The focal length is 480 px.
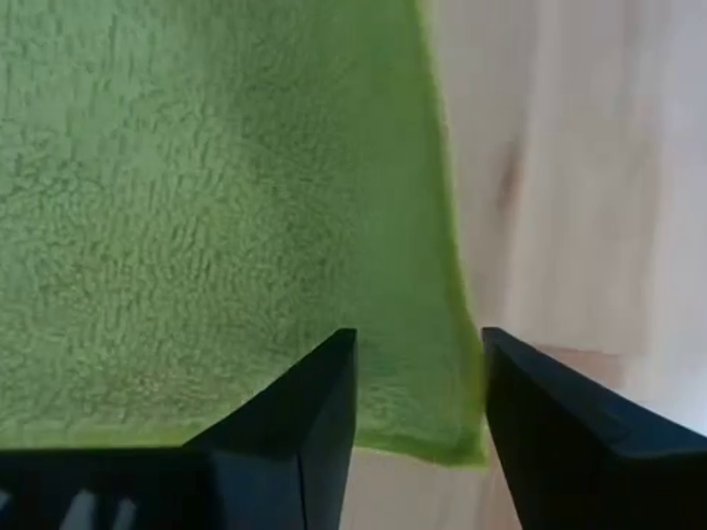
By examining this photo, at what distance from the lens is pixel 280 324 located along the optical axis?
0.121 meters

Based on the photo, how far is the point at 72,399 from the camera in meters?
0.114

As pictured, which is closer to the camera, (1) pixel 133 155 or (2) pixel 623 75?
(1) pixel 133 155

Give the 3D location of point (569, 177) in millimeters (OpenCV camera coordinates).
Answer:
(63, -25, 135)

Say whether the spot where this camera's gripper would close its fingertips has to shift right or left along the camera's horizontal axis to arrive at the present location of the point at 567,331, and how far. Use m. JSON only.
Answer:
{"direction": "right", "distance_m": 0.045}

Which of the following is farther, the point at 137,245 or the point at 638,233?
the point at 638,233

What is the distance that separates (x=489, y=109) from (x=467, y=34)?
0.022 m

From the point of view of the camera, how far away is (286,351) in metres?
0.121

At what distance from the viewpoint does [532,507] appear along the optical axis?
0.077m

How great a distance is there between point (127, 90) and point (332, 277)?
6.8 cm

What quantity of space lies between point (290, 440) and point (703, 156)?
0.153 metres

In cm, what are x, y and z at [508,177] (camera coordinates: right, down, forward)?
(4.4, -2.5, 13.3)

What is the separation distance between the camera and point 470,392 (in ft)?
0.418

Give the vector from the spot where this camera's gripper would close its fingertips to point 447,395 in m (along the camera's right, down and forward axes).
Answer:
(0.009, 0.016, 0.018)

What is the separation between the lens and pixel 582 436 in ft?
0.199

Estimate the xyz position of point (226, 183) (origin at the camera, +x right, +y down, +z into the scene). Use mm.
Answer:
(-32, -20, 121)

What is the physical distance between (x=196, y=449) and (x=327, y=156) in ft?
0.321

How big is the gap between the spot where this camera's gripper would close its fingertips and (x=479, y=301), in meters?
0.030

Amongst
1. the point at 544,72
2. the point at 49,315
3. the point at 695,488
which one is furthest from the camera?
the point at 544,72

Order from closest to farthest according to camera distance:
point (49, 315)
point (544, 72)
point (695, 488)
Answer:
point (695, 488) < point (49, 315) < point (544, 72)

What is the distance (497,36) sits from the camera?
0.440 feet

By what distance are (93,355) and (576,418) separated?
10.5 centimetres

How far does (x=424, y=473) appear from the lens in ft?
0.410

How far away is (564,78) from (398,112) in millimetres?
52

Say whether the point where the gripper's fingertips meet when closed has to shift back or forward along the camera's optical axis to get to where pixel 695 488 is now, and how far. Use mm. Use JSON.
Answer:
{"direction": "back", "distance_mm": 67}

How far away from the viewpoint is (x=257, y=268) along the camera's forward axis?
12.1cm
